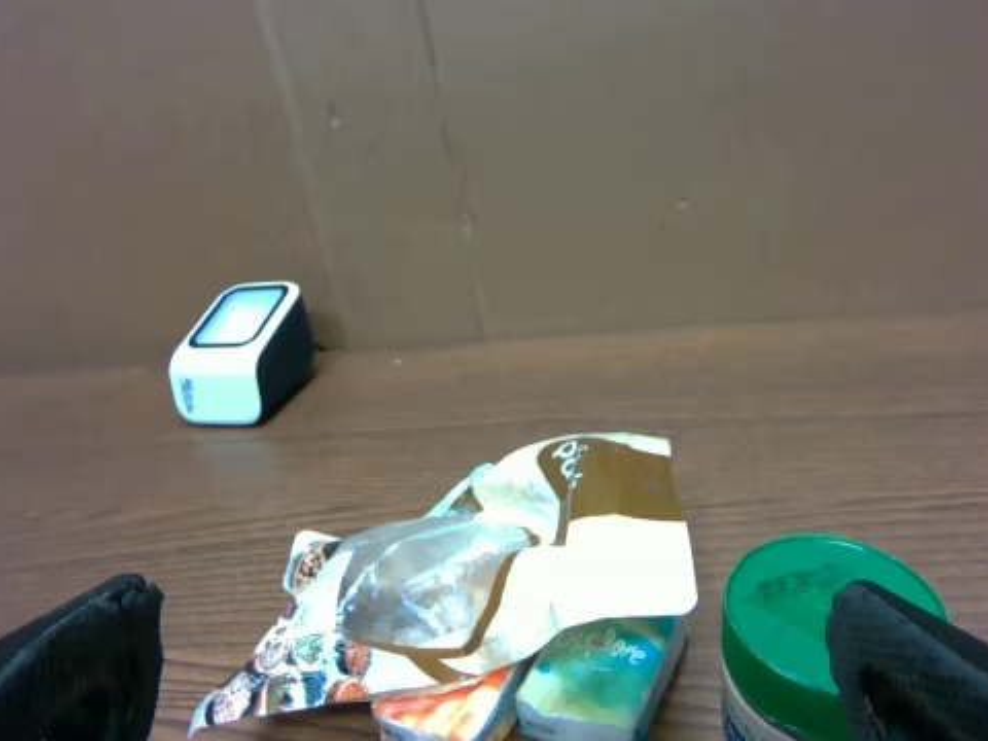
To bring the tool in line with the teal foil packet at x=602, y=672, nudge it right.
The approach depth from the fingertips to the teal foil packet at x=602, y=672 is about 4.7 in.
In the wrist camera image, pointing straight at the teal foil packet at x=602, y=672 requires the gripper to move down.
